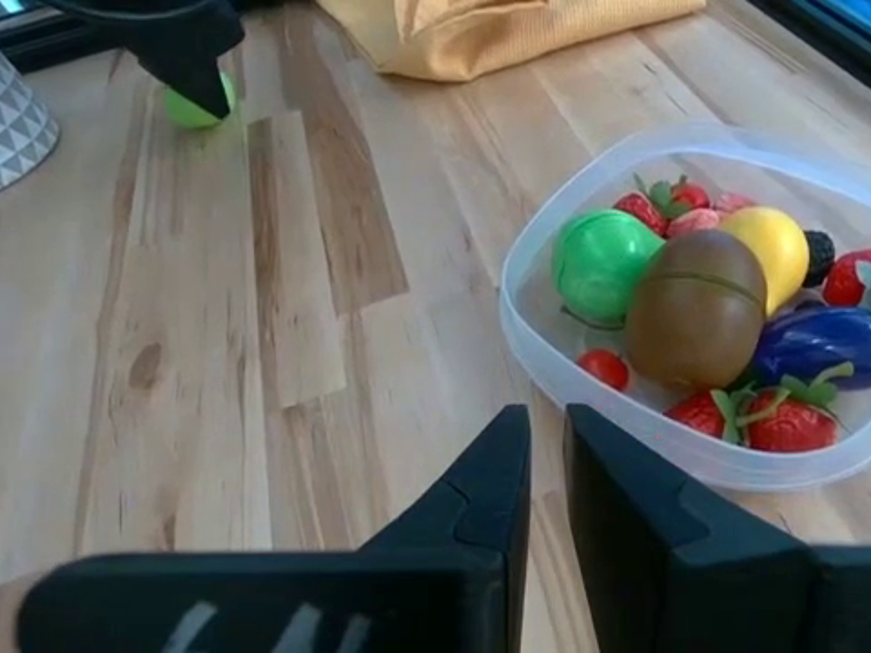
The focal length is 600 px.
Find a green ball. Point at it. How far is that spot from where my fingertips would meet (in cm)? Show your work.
Where the fingertips would meet: pixel (556, 433), depth ≈ 10.9 cm
Green ball: pixel (608, 265), depth ≈ 26.1 cm
Ahead = object depth - fingertip depth = 26.1 - 10.9 = 15.2 cm
Right of the fingertips ≈ 3.8 cm
Down from the fingertips ≈ -4.8 cm
Total distance = √(ahead² + right² + down²) = √(15.2² + 3.8² + (-4.8)²) = 16.4 cm
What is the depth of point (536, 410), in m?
0.277
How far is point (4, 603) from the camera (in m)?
0.258
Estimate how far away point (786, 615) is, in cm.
3.9
